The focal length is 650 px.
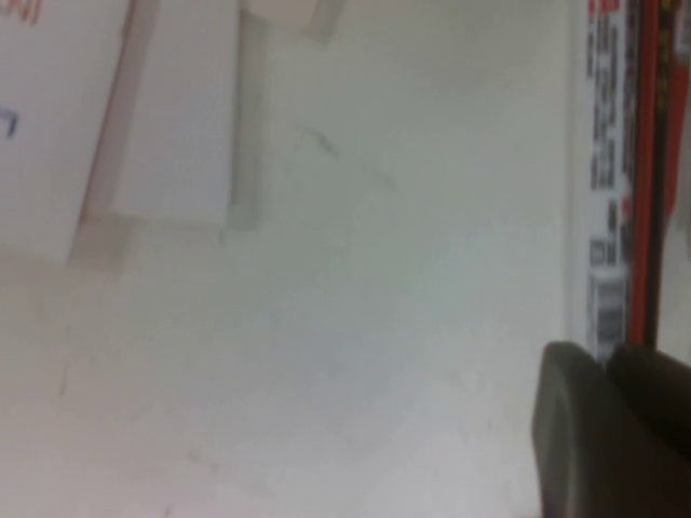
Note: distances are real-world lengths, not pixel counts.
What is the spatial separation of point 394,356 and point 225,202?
0.075m

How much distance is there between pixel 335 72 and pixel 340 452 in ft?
0.418

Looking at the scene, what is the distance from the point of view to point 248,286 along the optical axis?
213mm

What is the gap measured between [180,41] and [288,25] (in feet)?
0.105

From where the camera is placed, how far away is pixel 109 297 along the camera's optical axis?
8.59 inches

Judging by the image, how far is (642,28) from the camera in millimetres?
180

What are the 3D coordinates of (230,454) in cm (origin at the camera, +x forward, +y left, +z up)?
(23.2, 3.8, -6.7)

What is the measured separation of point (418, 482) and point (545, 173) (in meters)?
0.114

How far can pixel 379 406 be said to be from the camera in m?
0.223

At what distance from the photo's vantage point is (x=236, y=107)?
19.9 centimetres

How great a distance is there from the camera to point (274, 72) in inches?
7.73

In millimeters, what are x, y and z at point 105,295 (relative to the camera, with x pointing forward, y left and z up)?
(218, 77, -10)

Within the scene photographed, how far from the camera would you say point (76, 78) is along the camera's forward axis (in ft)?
0.641

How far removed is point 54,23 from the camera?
0.630 ft

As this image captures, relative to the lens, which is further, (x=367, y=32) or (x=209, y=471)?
(x=209, y=471)

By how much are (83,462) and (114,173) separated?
0.107 m

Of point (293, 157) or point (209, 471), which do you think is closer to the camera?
point (293, 157)

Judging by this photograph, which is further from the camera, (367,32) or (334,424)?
(334,424)

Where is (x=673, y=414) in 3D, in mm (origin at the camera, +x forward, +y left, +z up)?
(87, -45, -20)

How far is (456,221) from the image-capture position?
20.4cm

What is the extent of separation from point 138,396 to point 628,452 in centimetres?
18.5
